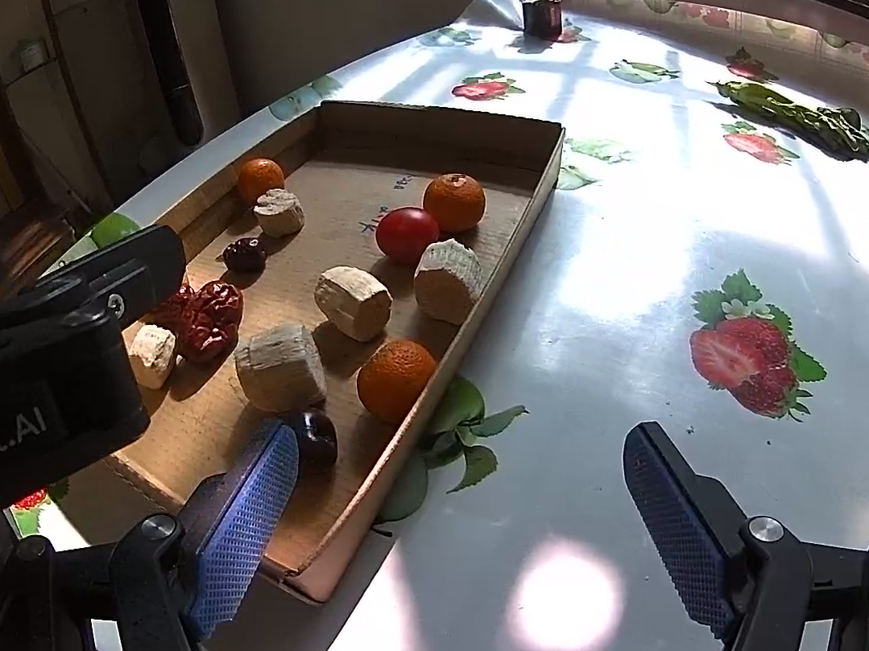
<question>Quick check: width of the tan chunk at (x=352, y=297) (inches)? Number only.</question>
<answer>1.5</answer>
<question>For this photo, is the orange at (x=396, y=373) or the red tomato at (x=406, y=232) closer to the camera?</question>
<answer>orange</answer>
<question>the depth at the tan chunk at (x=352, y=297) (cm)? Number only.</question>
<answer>20.8</answer>
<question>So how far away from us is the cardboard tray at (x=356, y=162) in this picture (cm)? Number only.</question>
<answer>35.4</answer>
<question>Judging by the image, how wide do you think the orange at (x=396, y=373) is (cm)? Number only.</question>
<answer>2.2</answer>
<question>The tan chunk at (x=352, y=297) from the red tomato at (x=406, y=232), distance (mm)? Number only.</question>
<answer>53</answer>
